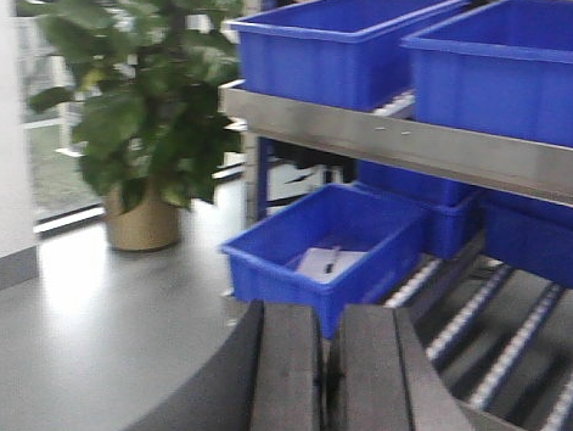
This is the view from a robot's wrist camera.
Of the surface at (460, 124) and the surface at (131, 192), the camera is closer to the surface at (460, 124).
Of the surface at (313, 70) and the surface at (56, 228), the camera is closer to the surface at (313, 70).
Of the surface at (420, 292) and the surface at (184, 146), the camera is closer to the surface at (420, 292).
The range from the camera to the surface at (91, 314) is 1.9 metres.
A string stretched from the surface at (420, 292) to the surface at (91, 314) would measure 1.0 metres.
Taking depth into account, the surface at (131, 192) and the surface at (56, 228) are 0.5 metres apart.
